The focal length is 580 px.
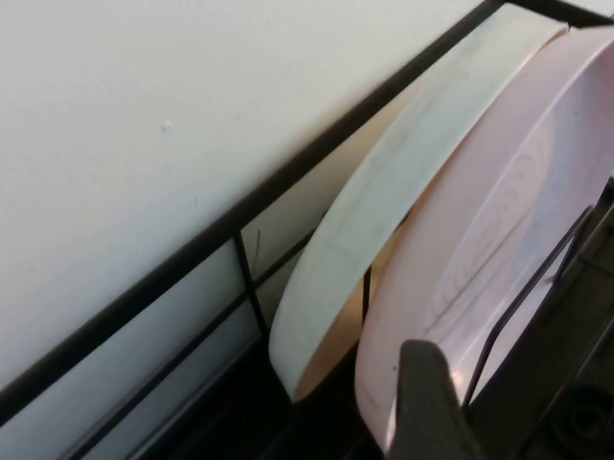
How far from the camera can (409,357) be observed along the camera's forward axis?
104 mm

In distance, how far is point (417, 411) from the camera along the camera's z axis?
86 mm

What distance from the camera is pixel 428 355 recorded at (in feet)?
0.34

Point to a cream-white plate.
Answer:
(384, 201)
